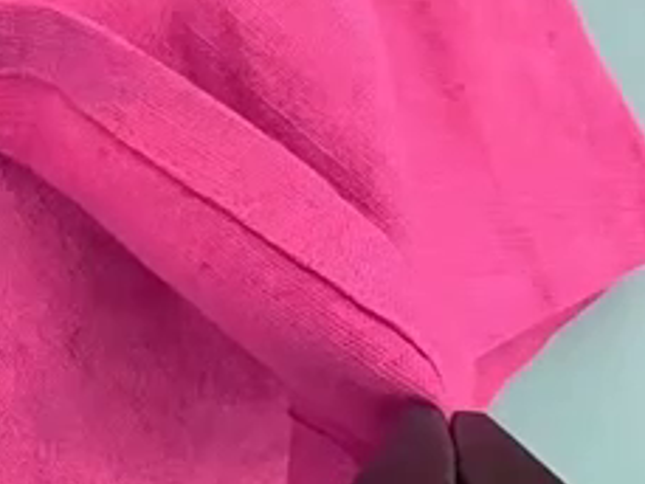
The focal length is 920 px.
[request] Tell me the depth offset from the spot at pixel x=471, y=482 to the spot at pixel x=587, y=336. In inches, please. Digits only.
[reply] 6.1
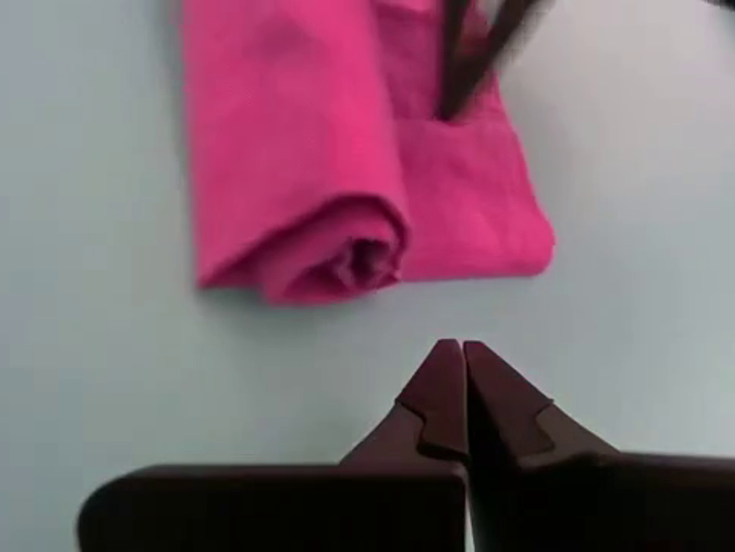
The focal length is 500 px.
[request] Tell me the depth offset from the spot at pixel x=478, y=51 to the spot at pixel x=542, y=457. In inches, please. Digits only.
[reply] -3.7
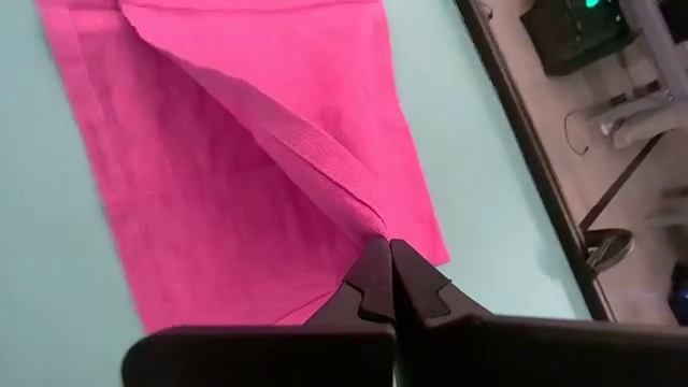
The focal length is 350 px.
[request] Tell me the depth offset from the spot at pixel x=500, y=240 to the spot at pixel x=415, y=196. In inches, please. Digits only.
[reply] -2.0
